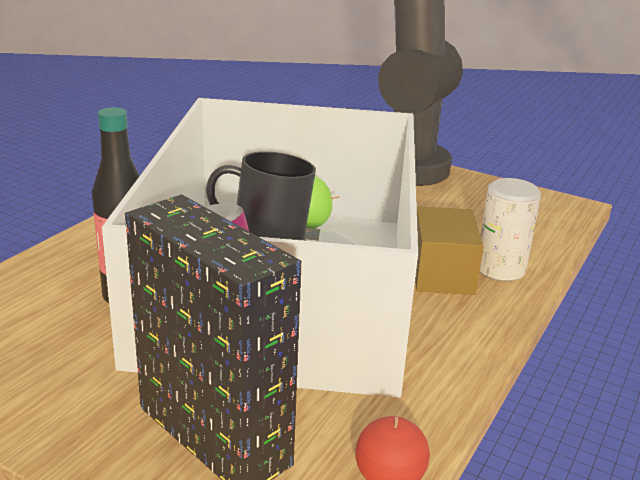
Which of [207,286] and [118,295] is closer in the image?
[207,286]

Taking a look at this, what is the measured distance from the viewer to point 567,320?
2202mm

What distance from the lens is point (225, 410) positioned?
651 mm

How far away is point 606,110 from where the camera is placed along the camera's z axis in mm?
3896

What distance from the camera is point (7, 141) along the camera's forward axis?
318.6cm

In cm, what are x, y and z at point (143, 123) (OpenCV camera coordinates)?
(-77.5, -51.2, 344.0)

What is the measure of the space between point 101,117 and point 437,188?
612 mm

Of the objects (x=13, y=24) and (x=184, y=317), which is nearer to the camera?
(x=184, y=317)

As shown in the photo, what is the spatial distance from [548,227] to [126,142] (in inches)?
25.19

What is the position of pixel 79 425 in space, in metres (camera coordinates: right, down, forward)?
(-0.230, 0.177, 0.749)

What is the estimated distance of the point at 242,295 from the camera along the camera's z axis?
1.899 feet

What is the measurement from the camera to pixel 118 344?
2.654ft

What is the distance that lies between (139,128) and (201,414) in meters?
2.85

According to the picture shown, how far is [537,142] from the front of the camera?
3.45 m

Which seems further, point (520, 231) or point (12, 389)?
point (520, 231)

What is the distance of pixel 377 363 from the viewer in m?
0.79

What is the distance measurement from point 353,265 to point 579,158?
2801mm
